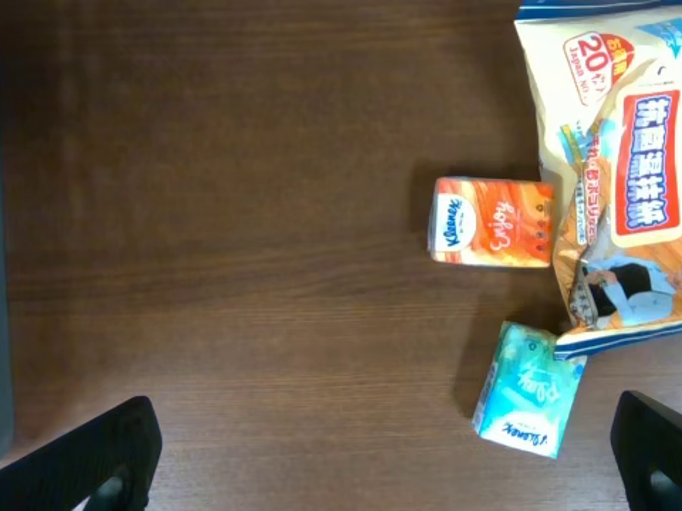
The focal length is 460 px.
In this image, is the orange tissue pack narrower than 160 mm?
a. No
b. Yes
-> b.
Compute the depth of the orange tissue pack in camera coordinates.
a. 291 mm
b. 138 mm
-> a.
